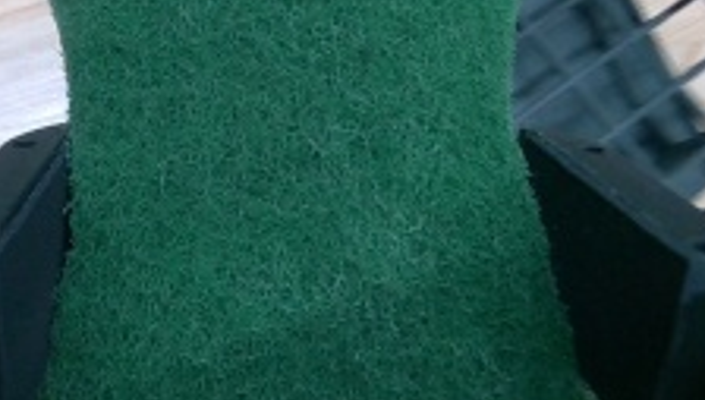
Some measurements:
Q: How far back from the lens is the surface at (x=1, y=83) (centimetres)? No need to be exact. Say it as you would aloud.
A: twenty-two centimetres
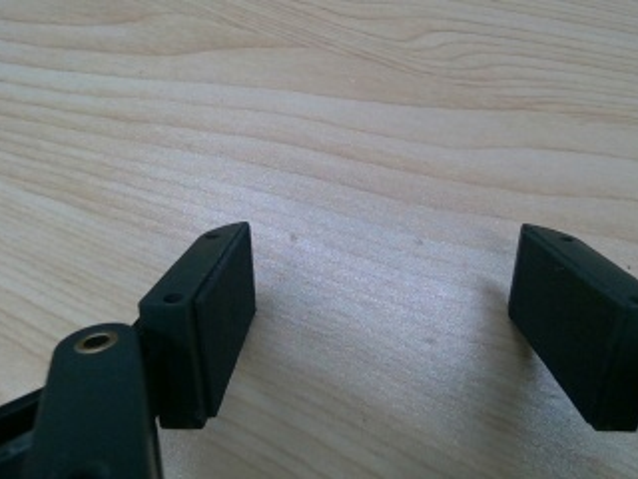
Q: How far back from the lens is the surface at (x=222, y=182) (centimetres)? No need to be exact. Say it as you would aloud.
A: thirteen centimetres
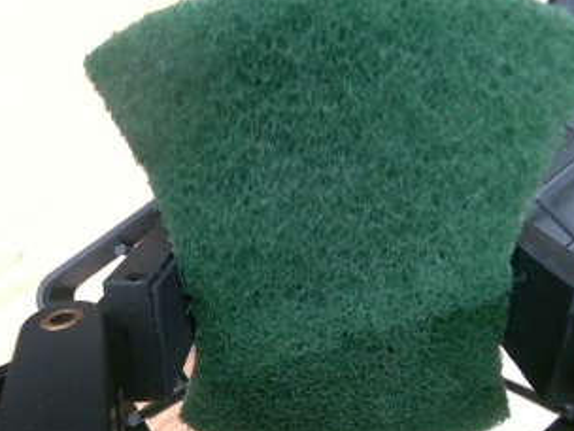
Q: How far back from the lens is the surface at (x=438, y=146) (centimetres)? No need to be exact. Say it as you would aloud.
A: six centimetres
